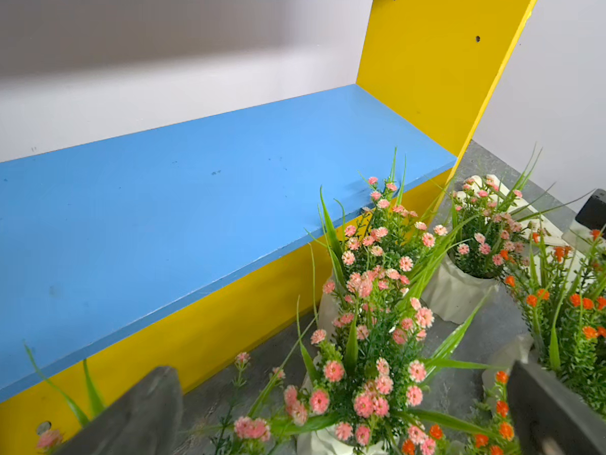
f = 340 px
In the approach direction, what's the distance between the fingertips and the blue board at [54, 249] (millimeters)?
144
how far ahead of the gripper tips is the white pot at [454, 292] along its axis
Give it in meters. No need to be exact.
0.24
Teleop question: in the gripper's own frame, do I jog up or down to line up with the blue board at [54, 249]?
down
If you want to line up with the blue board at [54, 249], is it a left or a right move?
left
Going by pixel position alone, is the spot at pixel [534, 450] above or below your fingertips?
below
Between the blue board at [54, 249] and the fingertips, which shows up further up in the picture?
the blue board at [54, 249]
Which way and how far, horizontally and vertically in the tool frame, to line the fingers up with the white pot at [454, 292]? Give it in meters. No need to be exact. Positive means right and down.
(0.14, 0.19)
